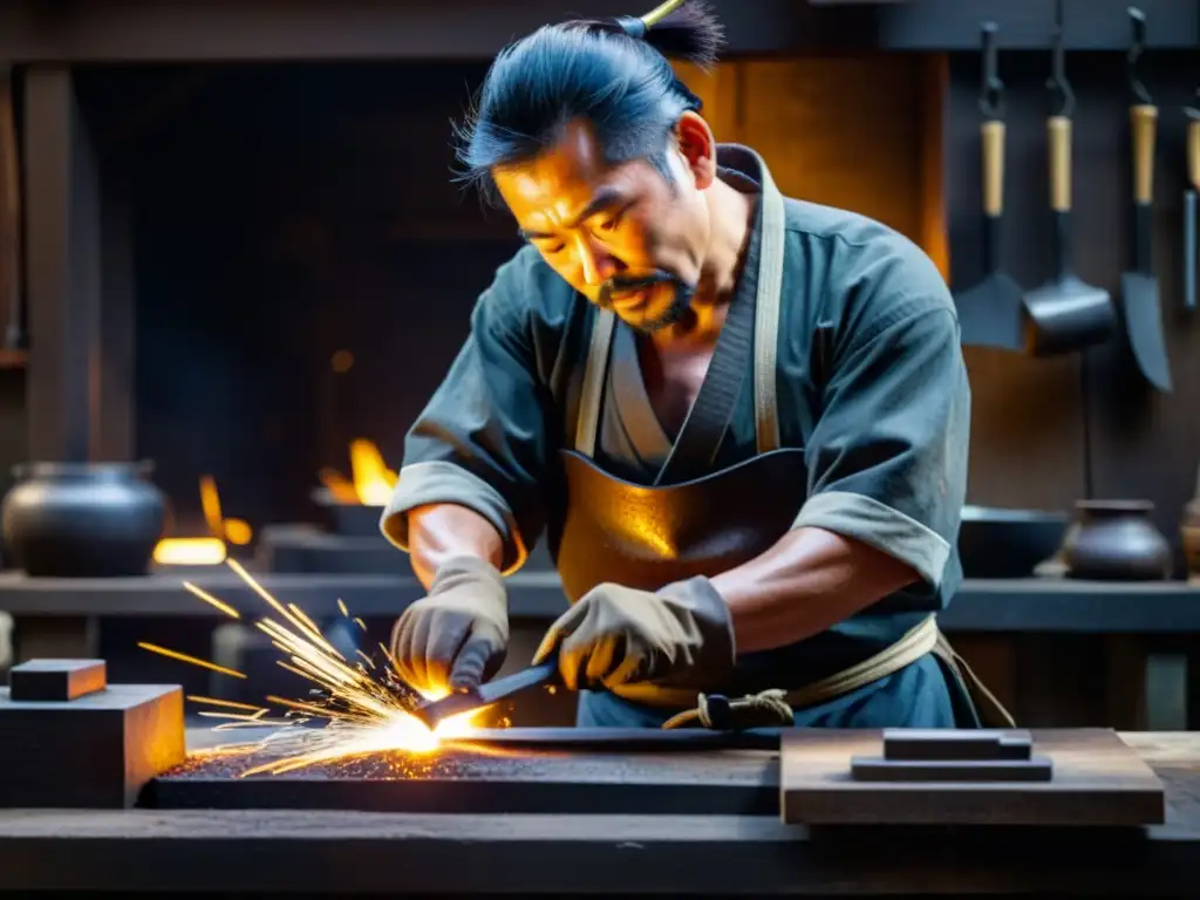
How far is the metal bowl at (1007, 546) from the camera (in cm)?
418.4
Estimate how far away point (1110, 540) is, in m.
4.176
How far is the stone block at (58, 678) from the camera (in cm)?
191.4
